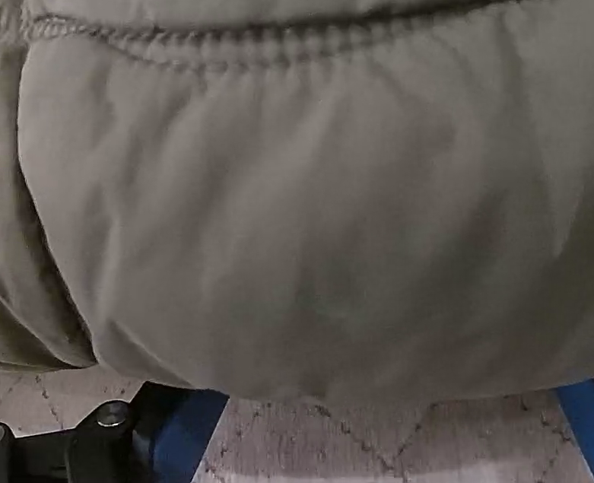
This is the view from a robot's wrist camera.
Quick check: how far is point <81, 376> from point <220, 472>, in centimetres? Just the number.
5.4
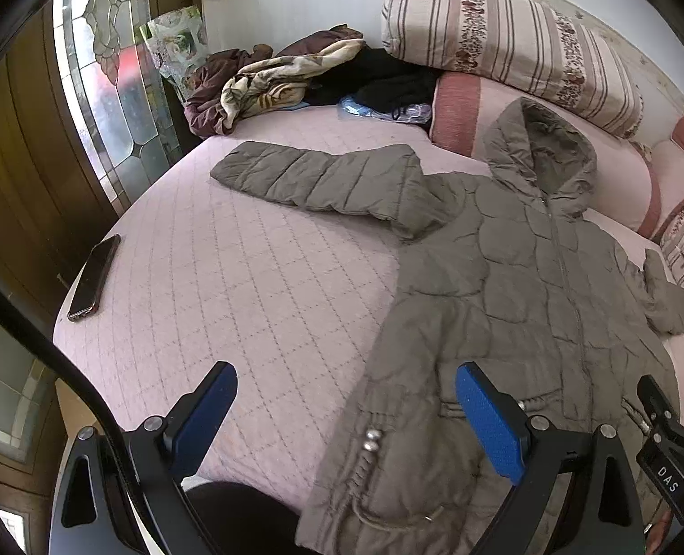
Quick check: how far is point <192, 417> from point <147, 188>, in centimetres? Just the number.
101.1
